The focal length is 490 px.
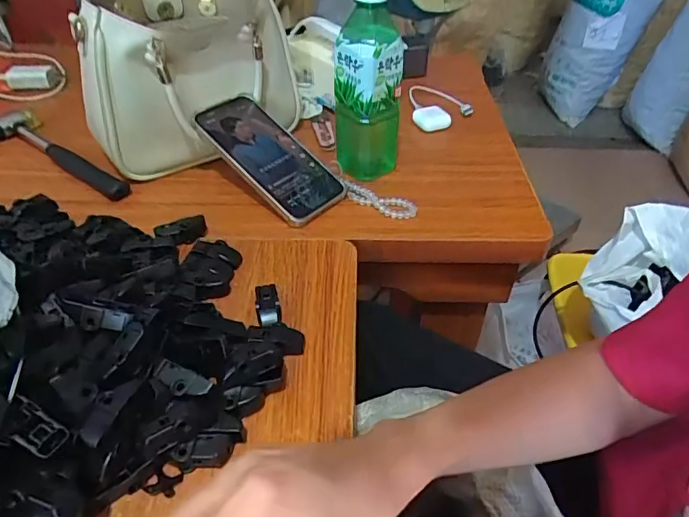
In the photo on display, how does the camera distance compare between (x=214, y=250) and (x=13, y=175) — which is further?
(x=13, y=175)

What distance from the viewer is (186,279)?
0.425 metres

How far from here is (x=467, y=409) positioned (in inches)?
11.90

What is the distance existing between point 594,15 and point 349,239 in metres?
1.574

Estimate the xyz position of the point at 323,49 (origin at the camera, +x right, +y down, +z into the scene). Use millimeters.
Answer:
(-27, -275, 654)

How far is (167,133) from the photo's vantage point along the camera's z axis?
531 millimetres

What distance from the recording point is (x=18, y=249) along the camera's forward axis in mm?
457

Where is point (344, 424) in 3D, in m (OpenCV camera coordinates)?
(0.000, 0.115, 0.345)

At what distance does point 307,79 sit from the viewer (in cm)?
69.1

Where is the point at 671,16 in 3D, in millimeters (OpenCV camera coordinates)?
(1100, -815, 1601)

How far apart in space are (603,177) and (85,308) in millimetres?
1592

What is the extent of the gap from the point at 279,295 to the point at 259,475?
0.210 meters

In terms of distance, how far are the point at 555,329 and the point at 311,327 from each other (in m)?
0.720

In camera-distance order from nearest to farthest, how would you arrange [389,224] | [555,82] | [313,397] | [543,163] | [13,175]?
1. [313,397]
2. [389,224]
3. [13,175]
4. [543,163]
5. [555,82]

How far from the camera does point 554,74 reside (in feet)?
5.649

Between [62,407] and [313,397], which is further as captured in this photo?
[313,397]

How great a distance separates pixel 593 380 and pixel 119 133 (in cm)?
50.2

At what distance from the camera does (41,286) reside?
13.95 inches

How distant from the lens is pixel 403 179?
57.0 centimetres

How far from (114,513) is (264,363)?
0.406 feet

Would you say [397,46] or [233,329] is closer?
[233,329]

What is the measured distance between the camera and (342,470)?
0.248 meters

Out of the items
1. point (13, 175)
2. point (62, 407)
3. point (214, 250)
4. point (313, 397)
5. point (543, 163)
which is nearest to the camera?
point (62, 407)
